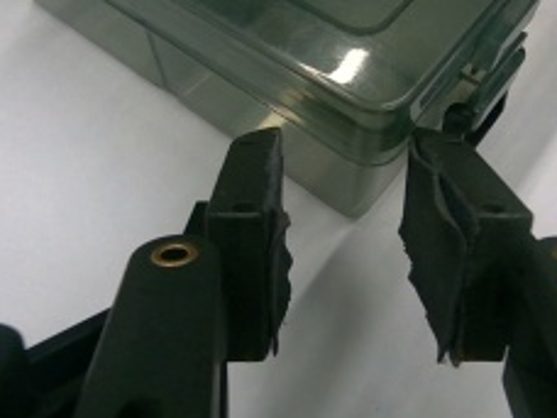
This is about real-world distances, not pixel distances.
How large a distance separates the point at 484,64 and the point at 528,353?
0.062 metres

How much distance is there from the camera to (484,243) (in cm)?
7.3

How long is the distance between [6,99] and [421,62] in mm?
116

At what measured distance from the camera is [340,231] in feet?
0.428

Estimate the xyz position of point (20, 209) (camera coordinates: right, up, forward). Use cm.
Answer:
(-6.4, 0.0, 13.6)

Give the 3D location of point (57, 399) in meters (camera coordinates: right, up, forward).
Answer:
(-0.027, -0.023, 0.066)

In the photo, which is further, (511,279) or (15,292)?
(15,292)

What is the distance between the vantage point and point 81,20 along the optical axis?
151 mm

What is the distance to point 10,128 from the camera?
0.147 metres

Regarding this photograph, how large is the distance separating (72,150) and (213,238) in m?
0.083

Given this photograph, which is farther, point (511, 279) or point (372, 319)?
point (372, 319)

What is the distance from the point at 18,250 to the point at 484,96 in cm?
11.5

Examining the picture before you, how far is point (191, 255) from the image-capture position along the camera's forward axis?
7.4 centimetres

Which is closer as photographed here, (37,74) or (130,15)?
(130,15)

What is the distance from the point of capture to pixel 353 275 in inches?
4.92

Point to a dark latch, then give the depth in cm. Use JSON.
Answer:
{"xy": [489, 74], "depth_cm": 11.1}

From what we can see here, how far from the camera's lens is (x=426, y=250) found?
0.296 feet

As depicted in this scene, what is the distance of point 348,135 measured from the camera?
97mm
